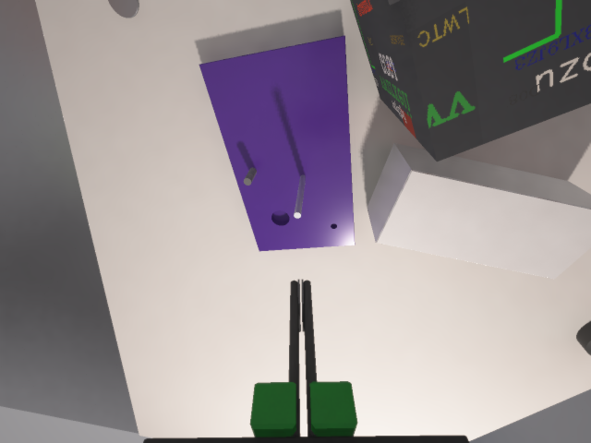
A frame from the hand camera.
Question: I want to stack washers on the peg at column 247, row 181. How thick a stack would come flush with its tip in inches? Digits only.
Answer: 0.9

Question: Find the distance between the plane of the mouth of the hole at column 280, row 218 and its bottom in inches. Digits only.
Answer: 0.3

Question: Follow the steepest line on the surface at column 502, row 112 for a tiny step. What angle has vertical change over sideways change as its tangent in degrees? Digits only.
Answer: 0

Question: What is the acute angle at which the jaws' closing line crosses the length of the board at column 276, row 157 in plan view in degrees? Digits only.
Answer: 82

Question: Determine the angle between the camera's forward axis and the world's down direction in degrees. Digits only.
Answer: 36

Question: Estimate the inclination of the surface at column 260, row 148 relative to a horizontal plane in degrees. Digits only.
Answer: 0

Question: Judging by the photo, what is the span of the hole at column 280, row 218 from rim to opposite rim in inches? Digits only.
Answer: 0.8

